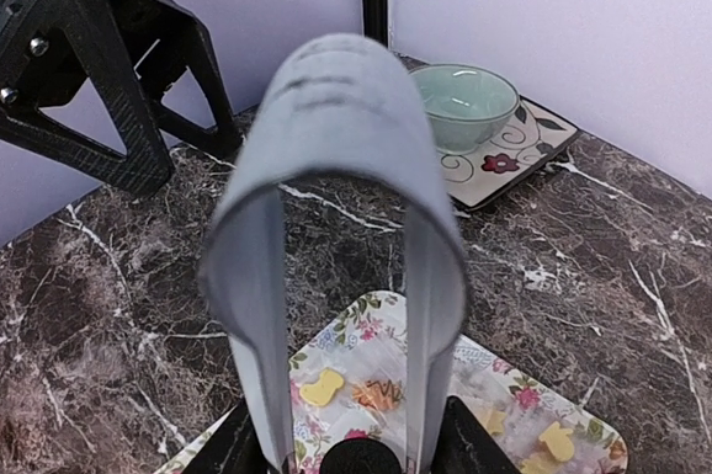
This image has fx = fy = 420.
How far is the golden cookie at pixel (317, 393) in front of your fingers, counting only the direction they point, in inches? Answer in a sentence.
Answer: Looking down the gripper's axis, the fingertips are behind the golden cookie at pixel (317, 393) by 4 inches.
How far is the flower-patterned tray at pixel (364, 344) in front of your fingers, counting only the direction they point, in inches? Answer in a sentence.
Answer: Looking down the gripper's axis, the fingertips are behind the flower-patterned tray at pixel (364, 344) by 5 inches.
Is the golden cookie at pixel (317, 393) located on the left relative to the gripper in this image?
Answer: yep
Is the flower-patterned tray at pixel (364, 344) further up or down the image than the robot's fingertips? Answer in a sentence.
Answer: The flower-patterned tray at pixel (364, 344) is further up in the image.
